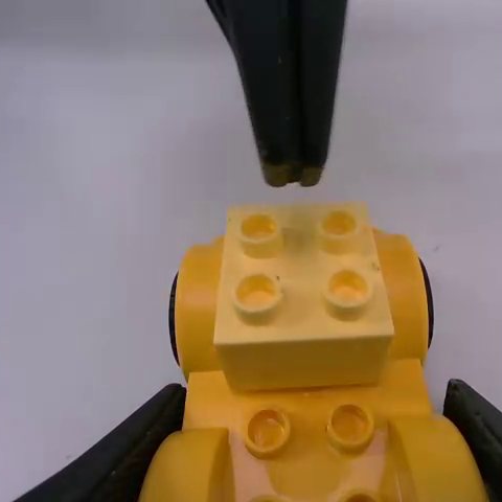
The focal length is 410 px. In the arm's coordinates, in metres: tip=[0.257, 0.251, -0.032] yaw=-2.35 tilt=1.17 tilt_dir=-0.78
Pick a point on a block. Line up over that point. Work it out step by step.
Block: pixel (304, 318)
Going straight down, the gripper lands at: (314, 406)
Offset right in the image: about -0.001 m
Offset up in the image: about 0.003 m
Image right, in the arm's axes = (cos(yaw), sin(yaw)) = (cos(-2.35), sin(-2.35)) = (-0.703, -0.711)
Image up, in the arm's axes = (-sin(yaw), cos(yaw)) = (0.711, -0.703)
Move = offset right * image right + offset up * image up = -0.001 * (-0.703, -0.711) + 0.003 * (0.711, -0.703) = (0.003, -0.001) m
Goal = tip + move = (0.257, 0.251) + (0.003, -0.001) = (0.260, 0.250) m
Distance to move = sqrt(0.003^2 + (-0.001)^2) = 0.003 m
Lined up before moving (within 0.02 m)? 0.003 < 0.02, so yes
